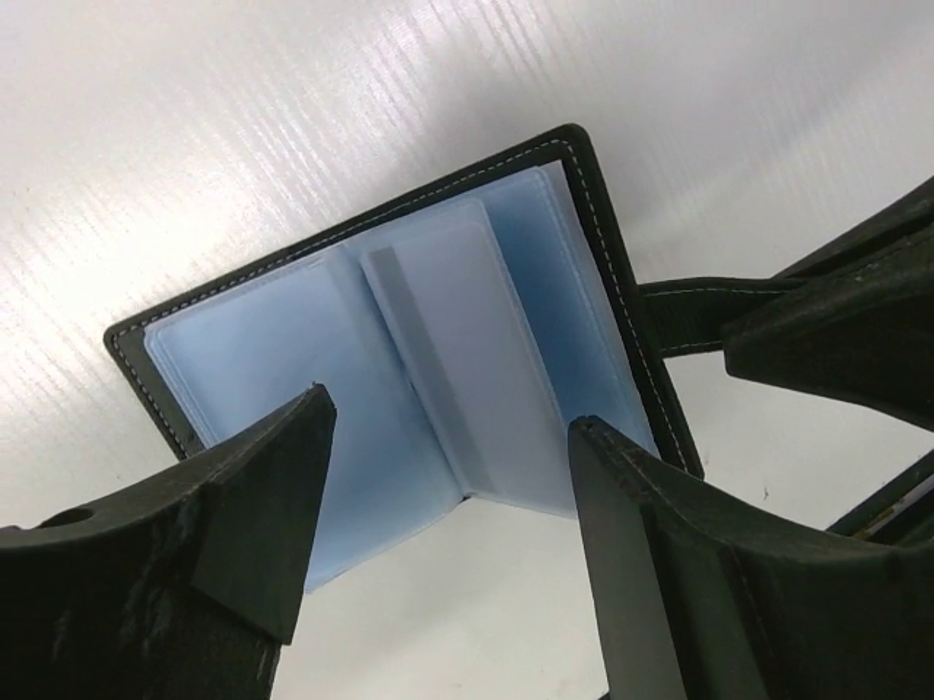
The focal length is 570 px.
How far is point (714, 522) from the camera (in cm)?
7.7
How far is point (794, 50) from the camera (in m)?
0.196
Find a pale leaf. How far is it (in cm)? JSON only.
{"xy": [453, 350], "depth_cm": 16.2}
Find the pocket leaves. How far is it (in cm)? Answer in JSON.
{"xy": [250, 350], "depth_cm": 16.4}
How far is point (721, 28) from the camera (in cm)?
18.8
